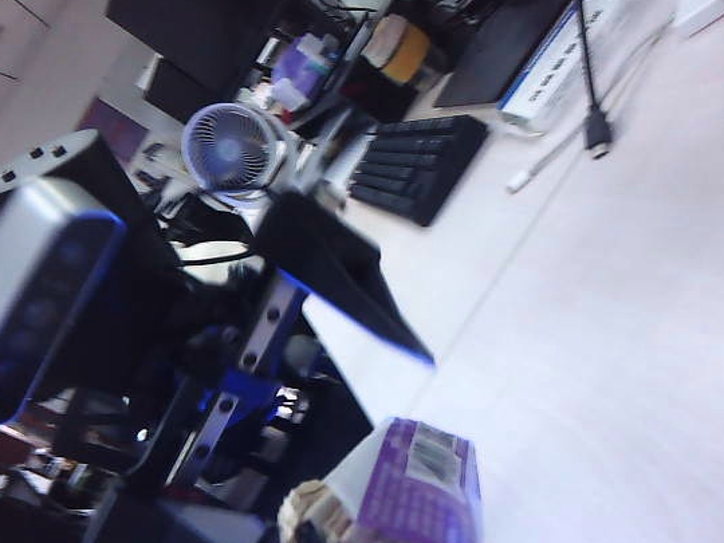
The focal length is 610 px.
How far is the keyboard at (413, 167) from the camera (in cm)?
73.8
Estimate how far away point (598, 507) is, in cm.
31.5
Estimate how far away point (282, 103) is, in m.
1.34
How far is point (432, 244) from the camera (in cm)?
67.5
